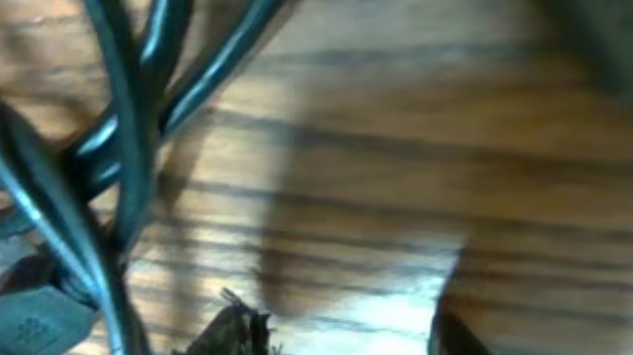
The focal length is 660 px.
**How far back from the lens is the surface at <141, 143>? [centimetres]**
Close to 9.4 centimetres.

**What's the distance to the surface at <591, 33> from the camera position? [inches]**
That's 2.5 inches.

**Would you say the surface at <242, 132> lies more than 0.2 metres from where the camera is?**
No

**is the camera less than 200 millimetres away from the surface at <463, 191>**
Yes

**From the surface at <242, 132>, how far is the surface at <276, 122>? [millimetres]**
That's roughly 6 millimetres.

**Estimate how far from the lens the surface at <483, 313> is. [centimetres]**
Somewhere near 9.5 centimetres.

